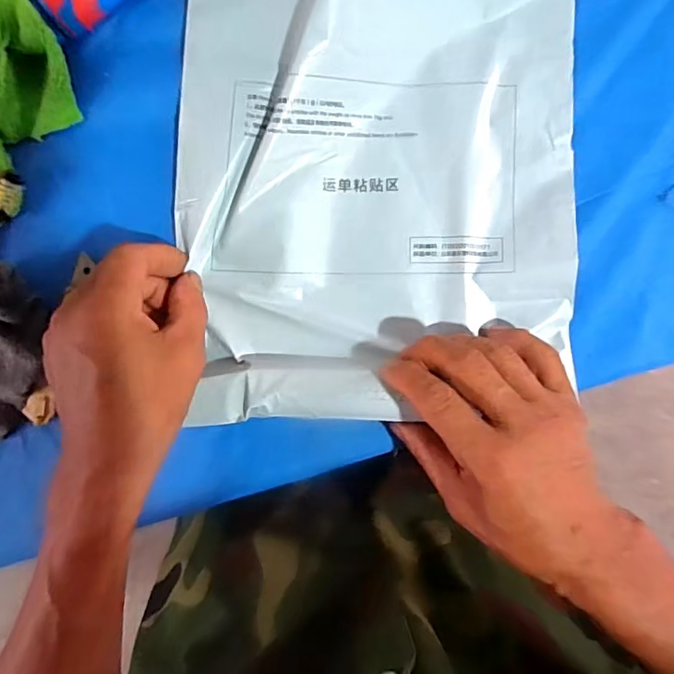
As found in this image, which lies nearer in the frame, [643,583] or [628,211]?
[643,583]

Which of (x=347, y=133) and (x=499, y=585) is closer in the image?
(x=347, y=133)

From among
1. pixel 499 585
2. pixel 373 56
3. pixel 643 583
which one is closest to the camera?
pixel 643 583

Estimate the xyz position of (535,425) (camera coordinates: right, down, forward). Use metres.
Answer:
(0.104, 0.045, 0.276)

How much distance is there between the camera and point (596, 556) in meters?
0.277

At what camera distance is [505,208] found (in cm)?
33.3

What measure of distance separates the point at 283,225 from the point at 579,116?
20.5 cm

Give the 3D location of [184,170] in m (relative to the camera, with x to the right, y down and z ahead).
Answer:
(-0.099, -0.109, 0.337)

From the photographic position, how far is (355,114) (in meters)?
0.330

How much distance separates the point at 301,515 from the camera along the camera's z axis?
43.1 cm

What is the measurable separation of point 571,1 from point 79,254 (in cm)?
36.0

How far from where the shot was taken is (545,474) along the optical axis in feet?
0.885

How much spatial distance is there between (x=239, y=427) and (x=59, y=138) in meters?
0.227

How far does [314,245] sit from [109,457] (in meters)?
0.171

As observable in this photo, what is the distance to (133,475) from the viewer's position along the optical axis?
27.6cm

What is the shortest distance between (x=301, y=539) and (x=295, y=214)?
0.806 feet

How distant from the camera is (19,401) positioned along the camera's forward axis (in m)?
0.355

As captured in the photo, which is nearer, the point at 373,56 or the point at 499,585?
the point at 373,56

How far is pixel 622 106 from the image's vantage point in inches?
13.00

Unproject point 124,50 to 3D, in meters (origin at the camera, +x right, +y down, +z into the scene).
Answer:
(-0.139, -0.189, 0.336)

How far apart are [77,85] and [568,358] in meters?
0.367

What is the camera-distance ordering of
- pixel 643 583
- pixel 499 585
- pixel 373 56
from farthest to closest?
pixel 499 585
pixel 373 56
pixel 643 583

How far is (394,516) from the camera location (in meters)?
0.408
